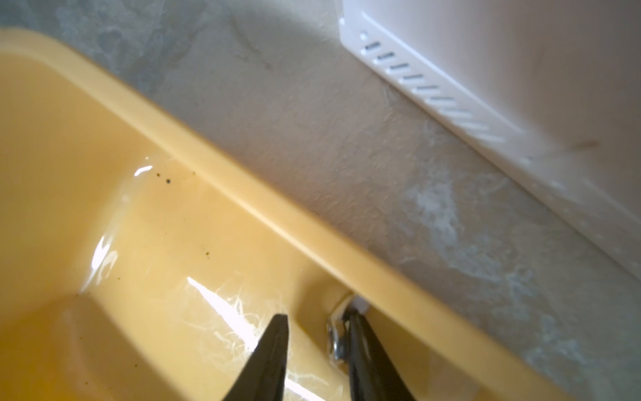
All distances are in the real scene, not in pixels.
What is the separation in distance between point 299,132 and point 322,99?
17 millimetres

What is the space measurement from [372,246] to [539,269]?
0.209 feet

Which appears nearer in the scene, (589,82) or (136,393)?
(589,82)

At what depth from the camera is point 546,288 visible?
0.09 m

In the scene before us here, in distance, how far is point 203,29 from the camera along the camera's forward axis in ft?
0.39

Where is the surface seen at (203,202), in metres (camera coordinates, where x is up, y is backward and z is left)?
(-0.001, -0.112, 0.056)

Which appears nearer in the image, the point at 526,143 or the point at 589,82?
the point at 589,82

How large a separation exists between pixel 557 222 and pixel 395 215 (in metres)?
0.06

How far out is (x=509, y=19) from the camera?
4.7cm

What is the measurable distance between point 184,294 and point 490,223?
140 mm

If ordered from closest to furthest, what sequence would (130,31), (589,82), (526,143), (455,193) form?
1. (589,82)
2. (526,143)
3. (455,193)
4. (130,31)

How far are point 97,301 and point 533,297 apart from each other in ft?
0.66

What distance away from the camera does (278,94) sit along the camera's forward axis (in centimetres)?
11.2

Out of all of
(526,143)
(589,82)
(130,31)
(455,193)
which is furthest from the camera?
(130,31)

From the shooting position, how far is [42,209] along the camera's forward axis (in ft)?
0.30

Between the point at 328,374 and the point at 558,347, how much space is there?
0.298ft

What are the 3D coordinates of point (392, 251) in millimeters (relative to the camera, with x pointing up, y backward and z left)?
(-20, -103, -31)

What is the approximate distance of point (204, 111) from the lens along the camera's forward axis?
119mm

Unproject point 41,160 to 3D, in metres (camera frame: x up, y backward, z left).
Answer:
(0.014, -0.084, 0.102)

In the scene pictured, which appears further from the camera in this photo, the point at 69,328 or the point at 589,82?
the point at 69,328

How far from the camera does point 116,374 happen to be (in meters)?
0.12

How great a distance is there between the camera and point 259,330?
10.7 centimetres

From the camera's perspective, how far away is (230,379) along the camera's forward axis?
110 mm
